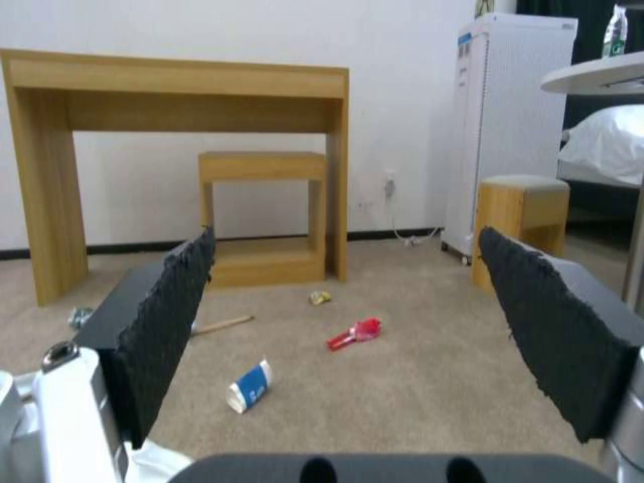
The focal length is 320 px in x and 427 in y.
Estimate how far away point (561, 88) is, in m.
1.299
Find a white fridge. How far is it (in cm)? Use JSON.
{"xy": [506, 121], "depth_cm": 176.7}
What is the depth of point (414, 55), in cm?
221.0
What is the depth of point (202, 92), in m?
1.391
